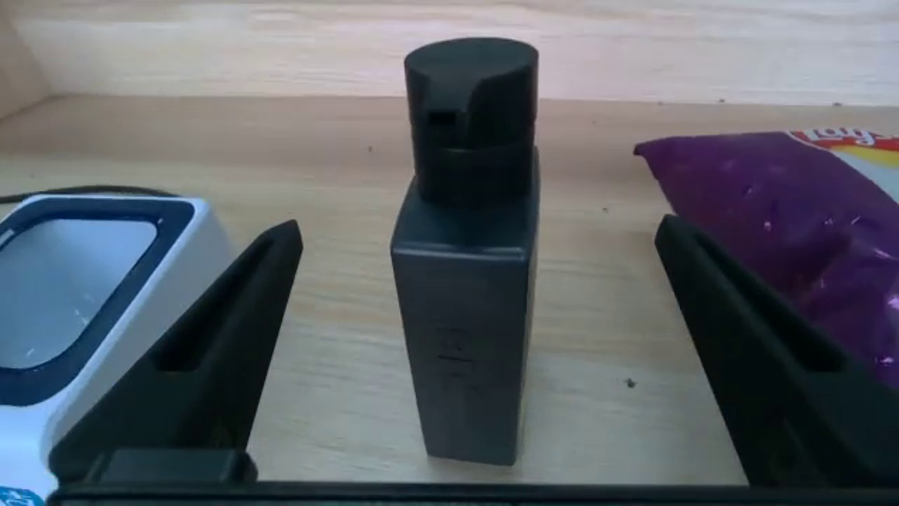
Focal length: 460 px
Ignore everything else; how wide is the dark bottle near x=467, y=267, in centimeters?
About 3.2 cm.
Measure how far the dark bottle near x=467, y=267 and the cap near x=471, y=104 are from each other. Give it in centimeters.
About 3.5 cm.
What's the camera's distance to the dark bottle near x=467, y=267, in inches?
About 4.0 in.
